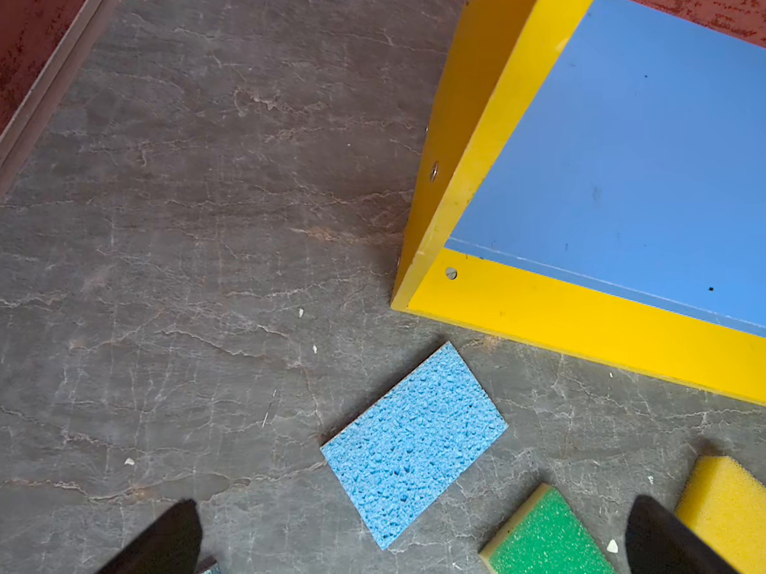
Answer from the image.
Q1. In which direction and by how much should the end effector translate sideways to align with the yellow sponge at pixel (732, 512)? A rough figure will do.
A1. 24 centimetres to the right

Q2. how do i move the hand so it points straight at the bright green sponge at pixel (548, 563), left/right and up/down
A rough figure will do.
A2. 9 centimetres to the right, 21 centimetres down

Q3. Does the TCP fall short of the blue sponge at pixel (398, 456) after 9 centimetres along its heading?
A3. yes

Q4. How far is the bright green sponge at pixel (548, 563) in front of your fingers, counting only the direction they point? A rough figure will do.
A4. 12 centimetres

Q5. I need the approach-axis distance from the fingertips to the yellow sponge at pixel (732, 512). A rough figure will do.
A5. 15 centimetres

Q6. How far laterally do the gripper fingers have to travel to be aligned with the blue sponge at pixel (398, 456)? A rough figure will do.
A6. 1 centimetre to the left

